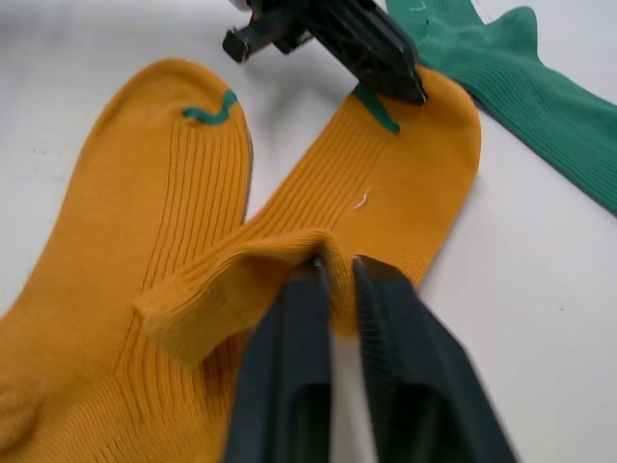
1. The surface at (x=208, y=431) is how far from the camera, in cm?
11.0 cm
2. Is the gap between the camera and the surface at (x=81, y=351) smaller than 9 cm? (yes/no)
No
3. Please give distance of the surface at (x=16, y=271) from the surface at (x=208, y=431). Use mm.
109 mm
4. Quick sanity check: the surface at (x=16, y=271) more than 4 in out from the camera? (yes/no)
Yes
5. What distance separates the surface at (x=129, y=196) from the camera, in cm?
15.7 cm
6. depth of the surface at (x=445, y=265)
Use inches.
7.0 in
